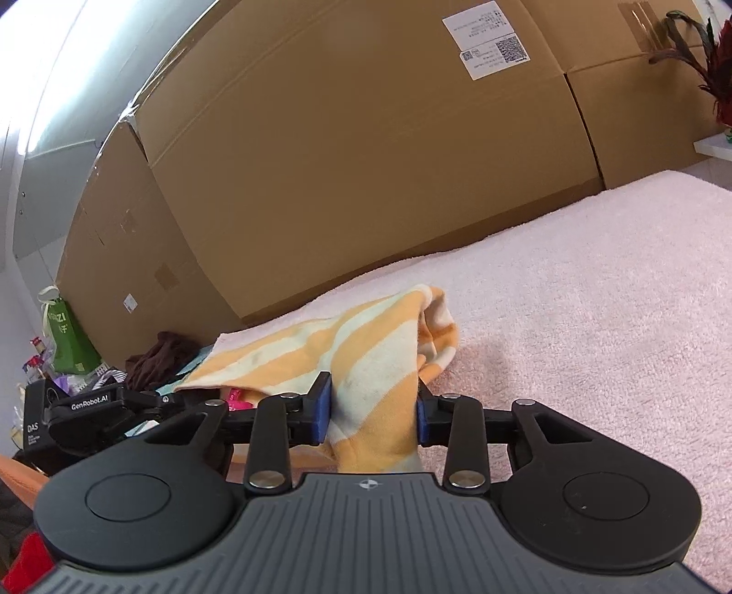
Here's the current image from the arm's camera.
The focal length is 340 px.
The estimated depth of the surface at (605, 384) from the camera is 13.8 cm.
By my estimate, the surface at (111, 274) is 75.1 cm from the camera.
Relative to the camera, the surface at (110, 183) sits at a depth of 59.2 cm.
In terms of distance to the camera, between the surface at (116, 494) and the surface at (457, 280) the larger belongs to the surface at (457, 280).
The camera sees the surface at (548, 254) at a depth of 28.9 cm.
Measured from the camera, the surface at (347, 138) is 42.4 cm away.
